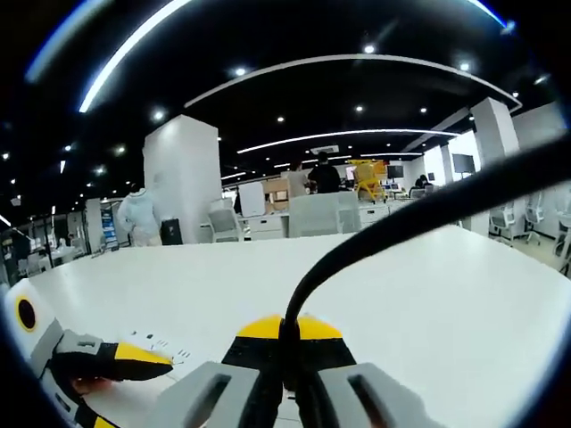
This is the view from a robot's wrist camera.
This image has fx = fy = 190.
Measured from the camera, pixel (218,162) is 3.18 m away.
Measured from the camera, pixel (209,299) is 0.29 m away.
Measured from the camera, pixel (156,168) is 2.42 m away.
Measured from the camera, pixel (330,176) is 2.99 m away.
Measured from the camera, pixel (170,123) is 2.24 m away.
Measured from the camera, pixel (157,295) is 0.30 m away.
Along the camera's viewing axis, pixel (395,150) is 4.86 m out.
